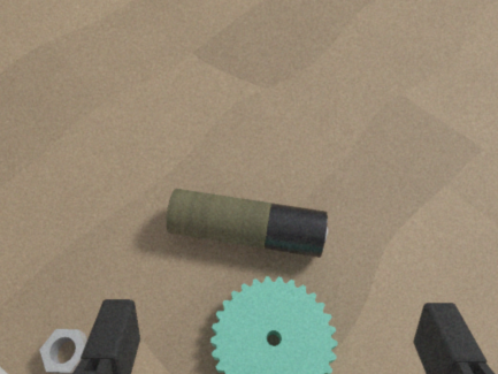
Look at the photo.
What's the straight-line gap from fingertip to the battery @ x=247, y=222?
6.3cm
Along the gripper's axis, how far is the nut @ x=54, y=348 ahead of the jaws?
2.8cm
What distance separates the gear @ x=282, y=321 from the camera?
17.9cm
how much do we shift the wrist sideways to center the fingers on the nut @ x=54, y=348
8.8cm left
Sideways, where's the gear @ x=282, y=321 compared to the fingertips?
0.5cm right
If the jaws kept going straight ahead, would they pass within 4cm of the point at x=129, y=53? (Y/N)
N
